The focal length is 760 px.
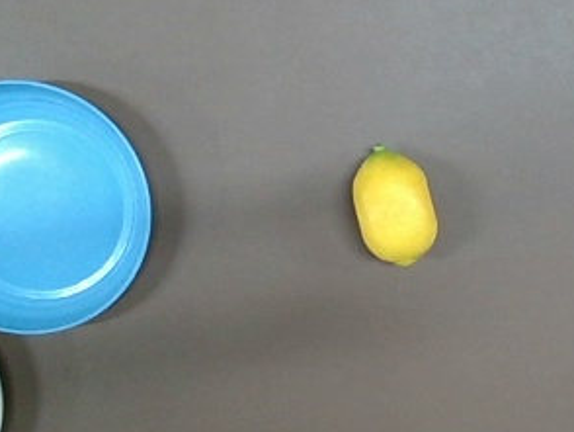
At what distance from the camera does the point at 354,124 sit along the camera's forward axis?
60.3 cm

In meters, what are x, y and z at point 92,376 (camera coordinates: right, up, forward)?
(-0.158, -0.133, 0.668)

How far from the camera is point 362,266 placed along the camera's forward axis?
0.620 m

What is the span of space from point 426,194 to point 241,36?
194 mm

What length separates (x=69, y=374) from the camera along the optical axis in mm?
671

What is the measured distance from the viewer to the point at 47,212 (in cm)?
64.4

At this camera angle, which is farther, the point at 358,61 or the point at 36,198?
the point at 36,198

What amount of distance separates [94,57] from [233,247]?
0.184m

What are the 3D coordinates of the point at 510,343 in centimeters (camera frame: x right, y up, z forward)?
(18.5, -10.6, 61.0)

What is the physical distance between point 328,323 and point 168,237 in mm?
148

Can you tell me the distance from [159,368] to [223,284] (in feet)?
0.299

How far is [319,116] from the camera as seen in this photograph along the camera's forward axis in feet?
1.989

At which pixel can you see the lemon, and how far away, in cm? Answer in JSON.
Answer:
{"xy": [395, 208], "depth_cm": 54.7}

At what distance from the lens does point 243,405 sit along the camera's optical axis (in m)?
0.653

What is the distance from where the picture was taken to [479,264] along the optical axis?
60.4 cm

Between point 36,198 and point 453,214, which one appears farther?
point 36,198

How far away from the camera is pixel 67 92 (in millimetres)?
609

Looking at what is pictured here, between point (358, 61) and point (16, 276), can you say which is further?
point (16, 276)
